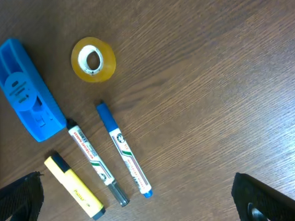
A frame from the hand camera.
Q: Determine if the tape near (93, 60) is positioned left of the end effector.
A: Yes
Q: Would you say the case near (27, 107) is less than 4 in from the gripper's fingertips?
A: No
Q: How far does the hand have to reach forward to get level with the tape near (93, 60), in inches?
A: 7.8 in
